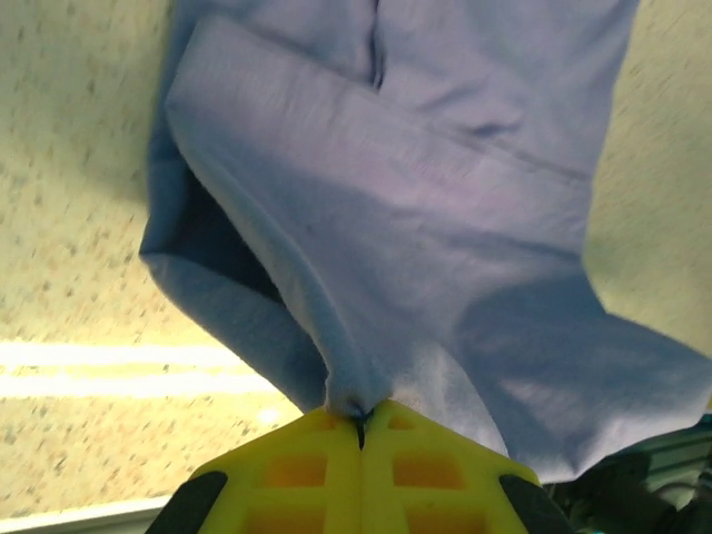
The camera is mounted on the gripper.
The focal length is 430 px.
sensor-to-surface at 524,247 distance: 30.2 cm
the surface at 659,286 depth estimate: 43.9 cm
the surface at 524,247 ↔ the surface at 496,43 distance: 13.2 cm
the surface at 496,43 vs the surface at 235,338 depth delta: 10.7 cm
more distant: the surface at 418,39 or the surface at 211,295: the surface at 418,39
